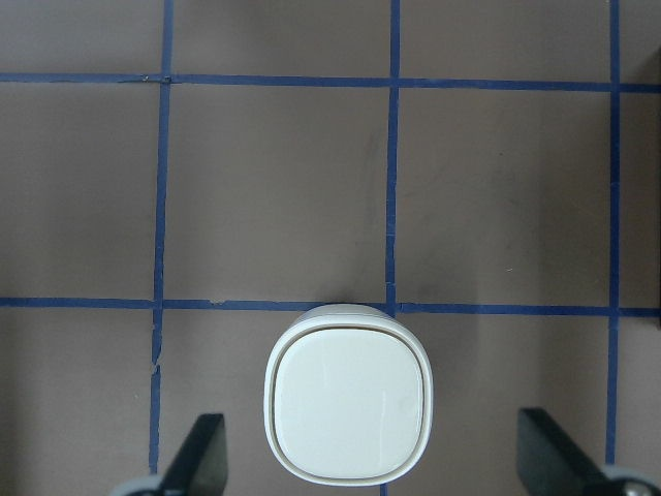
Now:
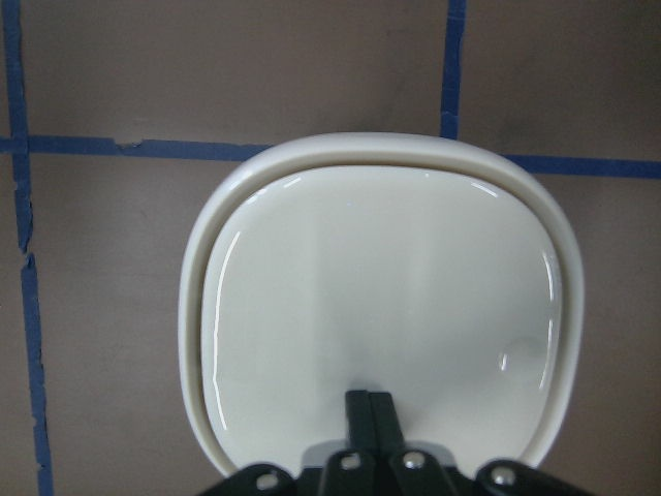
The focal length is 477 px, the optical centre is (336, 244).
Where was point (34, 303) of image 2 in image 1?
[157, 394]
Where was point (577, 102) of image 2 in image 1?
[458, 275]
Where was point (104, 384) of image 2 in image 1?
hidden
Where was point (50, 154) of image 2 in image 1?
[174, 309]
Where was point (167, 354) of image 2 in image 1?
[233, 424]
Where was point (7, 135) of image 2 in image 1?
[152, 300]
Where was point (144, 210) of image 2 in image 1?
[224, 339]
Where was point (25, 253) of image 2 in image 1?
[155, 365]
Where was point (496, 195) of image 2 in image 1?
[391, 340]
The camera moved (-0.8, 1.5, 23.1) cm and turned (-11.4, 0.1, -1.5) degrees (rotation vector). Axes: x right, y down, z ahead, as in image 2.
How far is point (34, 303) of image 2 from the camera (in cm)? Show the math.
Match in image 1: (157, 394)
Lens distortion: small
Without the rotation = (157, 394) rotated by (11.4, -0.1, 1.5) degrees = (161, 290)
Parallax in x = 161 - 34 = 127 px
Pixels from centre = 161 - 336 = -175 px
Depth = (focal length · move right - pixels from centre · move ahead) / parallax = (477 · (-0.8) - (-175) · 23.1) / 127 = (-381.6 - (-4042.5)) / 127 = 3660.9 / 127 = 28.8 cm
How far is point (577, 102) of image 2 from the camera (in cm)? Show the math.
Match in image 1: (458, 275)
Lens distortion: small
Without the rotation = (458, 275) rotated by (11.4, -0.1, 1.5) degrees = (458, 183)
Parallax in x = 458 - 577 = -119 px
Pixels from centre = 458 - 336 = 122 px
Depth = (focal length · move right - pixels from centre · move ahead) / parallax = (477 · (-0.8) - 122 · 23.1) / (-119) = (-381.6 - 2818.2) / (-119) = -3199.8 / (-119) = 26.9 cm
